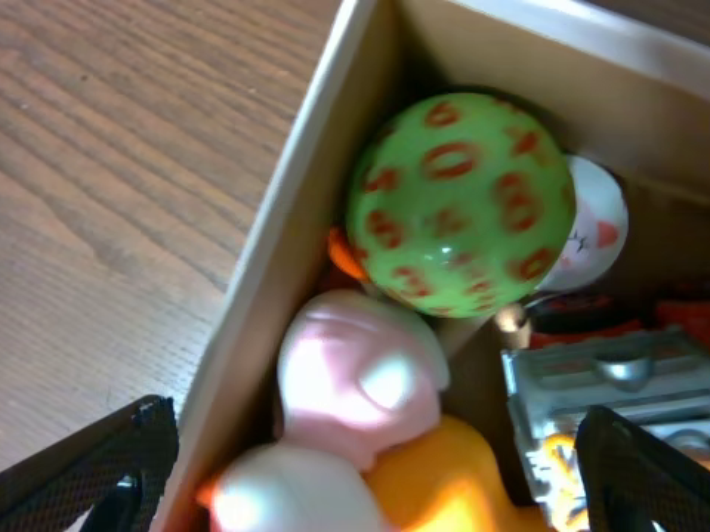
I'm trying to aim at the close orange toy @ (434, 482) — tell me the sideways and up/down shift. Reply in plain English.
Answer:
0.7 inches right and 1.8 inches down in the end effector's frame.
Suppose you drive the end effector forward by 3 inches. Would you still come up short of the close orange toy @ (434, 482)?
Answer:
no
What's the fingertip-to-target distance if the target is the green ball? Reply in plain English.
Answer:
Estimated at 2.4 inches.
